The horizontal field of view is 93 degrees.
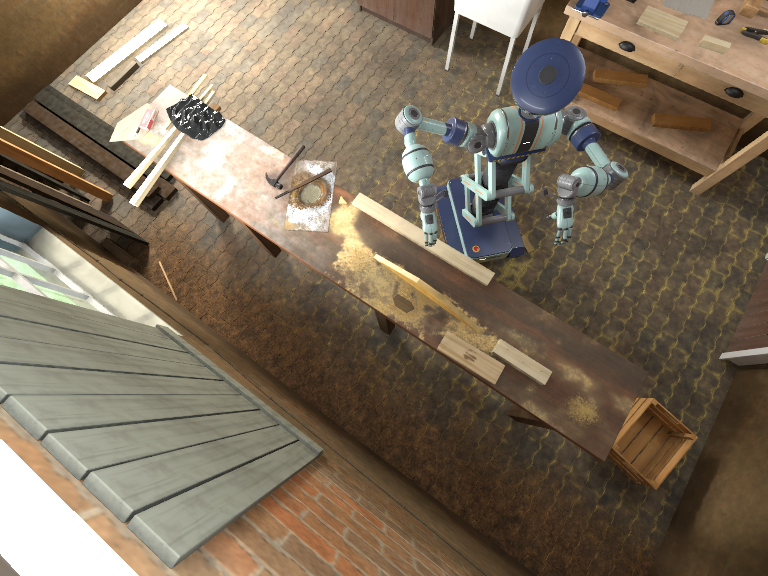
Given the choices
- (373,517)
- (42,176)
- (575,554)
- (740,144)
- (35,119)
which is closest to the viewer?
(373,517)

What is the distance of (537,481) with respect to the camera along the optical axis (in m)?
2.274

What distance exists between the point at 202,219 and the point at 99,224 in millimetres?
660

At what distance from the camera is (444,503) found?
89.05 inches

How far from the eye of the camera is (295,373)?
2521 mm

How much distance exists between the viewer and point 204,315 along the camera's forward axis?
105.00 inches

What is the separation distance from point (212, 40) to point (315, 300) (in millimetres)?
2725

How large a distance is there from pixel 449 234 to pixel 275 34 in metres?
2.565

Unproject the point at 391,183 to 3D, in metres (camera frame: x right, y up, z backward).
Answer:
(0.059, 0.825, -2.901)

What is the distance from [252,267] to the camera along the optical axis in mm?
2754

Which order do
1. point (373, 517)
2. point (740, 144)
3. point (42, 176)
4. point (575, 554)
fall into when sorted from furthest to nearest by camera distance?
point (740, 144), point (42, 176), point (575, 554), point (373, 517)

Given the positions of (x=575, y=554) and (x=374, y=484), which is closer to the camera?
(x=374, y=484)

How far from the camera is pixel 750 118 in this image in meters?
2.568

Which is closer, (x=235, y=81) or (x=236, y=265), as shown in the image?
(x=236, y=265)

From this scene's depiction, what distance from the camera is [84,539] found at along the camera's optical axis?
10.3 centimetres

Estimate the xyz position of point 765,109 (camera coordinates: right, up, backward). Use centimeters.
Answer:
(216.5, 101.3, -208.7)

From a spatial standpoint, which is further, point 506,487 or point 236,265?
point 236,265

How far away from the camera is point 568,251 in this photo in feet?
8.797

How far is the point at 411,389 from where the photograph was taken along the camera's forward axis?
96.81 inches

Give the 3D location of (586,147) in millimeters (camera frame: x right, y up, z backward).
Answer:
(893, 619, -1621)

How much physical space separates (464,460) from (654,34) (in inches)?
108.24

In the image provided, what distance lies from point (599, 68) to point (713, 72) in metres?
0.941

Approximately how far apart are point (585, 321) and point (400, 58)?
2677 millimetres
